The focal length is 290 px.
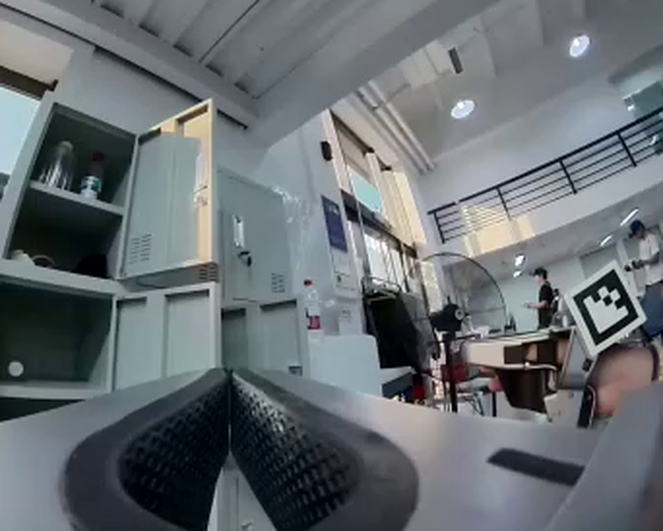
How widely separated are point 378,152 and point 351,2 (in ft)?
15.29

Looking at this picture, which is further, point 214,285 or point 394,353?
point 394,353

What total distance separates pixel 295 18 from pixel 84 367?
6.396 feet

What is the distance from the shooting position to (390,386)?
65.86 inches

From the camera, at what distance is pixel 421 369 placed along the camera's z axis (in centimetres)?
254.5

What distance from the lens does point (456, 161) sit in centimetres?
677.5

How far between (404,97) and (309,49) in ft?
13.73

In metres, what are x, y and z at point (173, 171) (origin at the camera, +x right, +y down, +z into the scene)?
(-0.346, -0.213, 0.568)

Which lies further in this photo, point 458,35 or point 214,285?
point 458,35

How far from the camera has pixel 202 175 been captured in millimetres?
544

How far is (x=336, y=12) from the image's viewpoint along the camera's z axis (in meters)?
1.38

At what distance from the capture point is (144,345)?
478mm

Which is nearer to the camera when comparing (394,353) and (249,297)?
(249,297)

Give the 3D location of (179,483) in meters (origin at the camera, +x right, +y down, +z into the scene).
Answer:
(-0.039, 0.067, 0.070)

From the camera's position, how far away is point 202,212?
522 mm

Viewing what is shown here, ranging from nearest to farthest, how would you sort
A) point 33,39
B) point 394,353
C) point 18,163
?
point 18,163
point 33,39
point 394,353

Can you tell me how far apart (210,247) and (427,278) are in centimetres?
545.0

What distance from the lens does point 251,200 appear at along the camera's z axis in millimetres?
984

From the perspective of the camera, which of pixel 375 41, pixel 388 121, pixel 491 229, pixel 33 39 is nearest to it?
pixel 33 39

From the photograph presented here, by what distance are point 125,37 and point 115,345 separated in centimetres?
154.5

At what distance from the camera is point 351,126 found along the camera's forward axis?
16.593ft

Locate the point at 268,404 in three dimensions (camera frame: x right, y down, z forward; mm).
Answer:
(-18, 45, 90)

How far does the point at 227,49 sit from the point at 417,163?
6.17m
